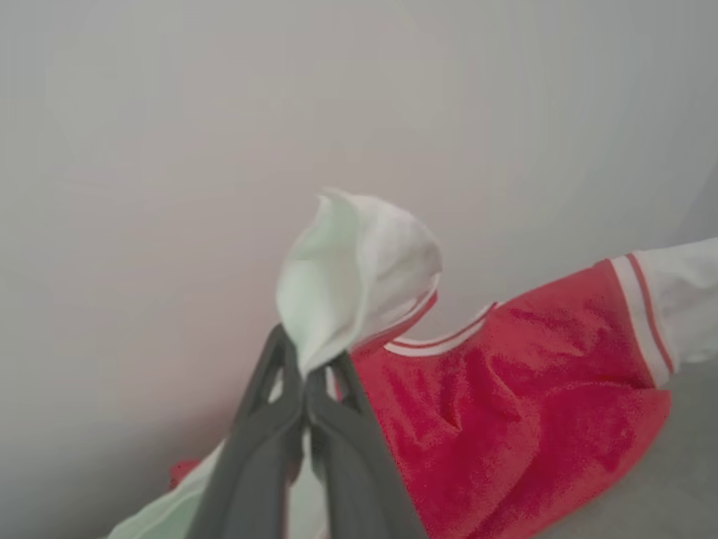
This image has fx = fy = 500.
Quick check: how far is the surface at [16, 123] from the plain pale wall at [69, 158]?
0.026 metres

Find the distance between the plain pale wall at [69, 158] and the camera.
0.223 metres

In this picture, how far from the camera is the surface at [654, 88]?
0.416 metres

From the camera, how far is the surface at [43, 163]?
0.218 metres

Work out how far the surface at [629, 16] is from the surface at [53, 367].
0.440 metres

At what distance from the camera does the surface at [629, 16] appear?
0.360 metres

